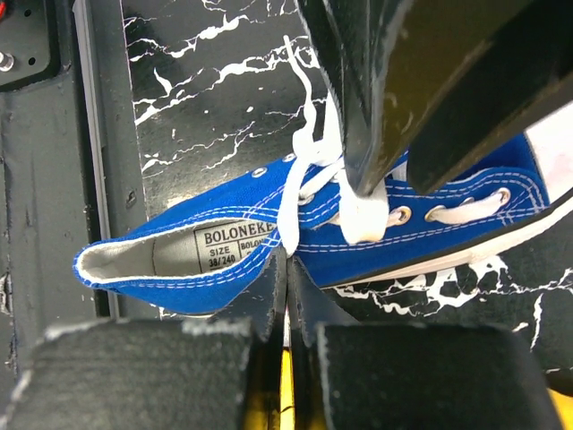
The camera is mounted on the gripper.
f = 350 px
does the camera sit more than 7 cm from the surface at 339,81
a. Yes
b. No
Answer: a
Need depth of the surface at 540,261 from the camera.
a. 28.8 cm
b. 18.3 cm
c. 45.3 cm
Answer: b
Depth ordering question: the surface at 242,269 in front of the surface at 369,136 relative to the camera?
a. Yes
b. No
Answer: b
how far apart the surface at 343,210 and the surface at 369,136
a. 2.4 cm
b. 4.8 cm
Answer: b
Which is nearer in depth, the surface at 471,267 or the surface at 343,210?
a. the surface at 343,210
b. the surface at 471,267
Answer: a
